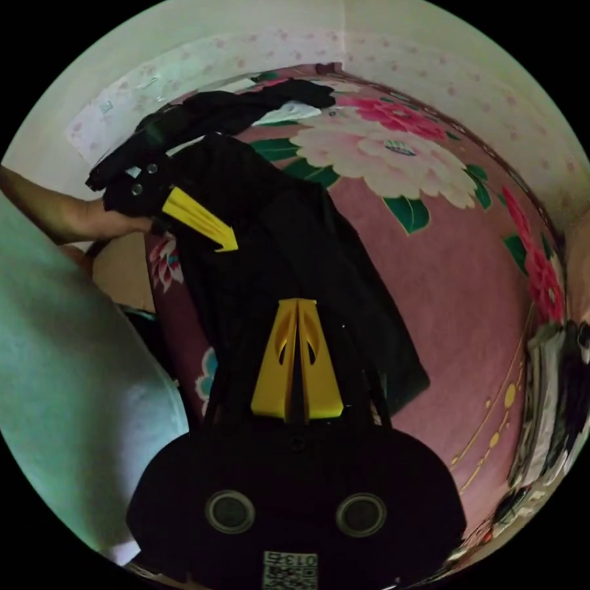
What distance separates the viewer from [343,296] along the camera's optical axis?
282 mm

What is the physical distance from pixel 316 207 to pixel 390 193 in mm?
231

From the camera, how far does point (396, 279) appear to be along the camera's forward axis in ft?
1.037

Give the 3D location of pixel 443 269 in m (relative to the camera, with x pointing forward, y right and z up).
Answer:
(0.322, 0.319, 0.057)

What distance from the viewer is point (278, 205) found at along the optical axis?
324 mm

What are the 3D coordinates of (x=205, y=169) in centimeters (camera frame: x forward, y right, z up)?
(39.7, -24.0, 34.1)

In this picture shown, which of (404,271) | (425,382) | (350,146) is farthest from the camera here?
(350,146)

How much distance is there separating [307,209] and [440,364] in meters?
0.377

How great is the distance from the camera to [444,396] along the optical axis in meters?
0.243

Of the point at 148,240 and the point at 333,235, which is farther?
the point at 148,240

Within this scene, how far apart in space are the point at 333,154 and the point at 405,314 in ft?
1.576

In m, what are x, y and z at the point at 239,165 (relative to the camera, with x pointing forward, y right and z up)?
(0.394, -0.141, 0.331)

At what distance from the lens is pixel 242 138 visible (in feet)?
1.655

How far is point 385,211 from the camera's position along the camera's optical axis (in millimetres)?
370

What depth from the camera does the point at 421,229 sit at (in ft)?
1.161

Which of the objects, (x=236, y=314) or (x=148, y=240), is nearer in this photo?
(x=236, y=314)

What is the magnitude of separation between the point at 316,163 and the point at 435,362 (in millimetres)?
544

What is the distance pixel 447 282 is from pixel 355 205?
0.261 meters

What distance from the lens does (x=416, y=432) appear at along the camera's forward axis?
228mm

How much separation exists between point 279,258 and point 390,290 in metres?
0.207

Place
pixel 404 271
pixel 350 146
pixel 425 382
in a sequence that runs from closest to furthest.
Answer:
1. pixel 425 382
2. pixel 404 271
3. pixel 350 146

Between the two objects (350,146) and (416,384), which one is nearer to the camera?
(416,384)

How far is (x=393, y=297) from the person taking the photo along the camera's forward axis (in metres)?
0.306
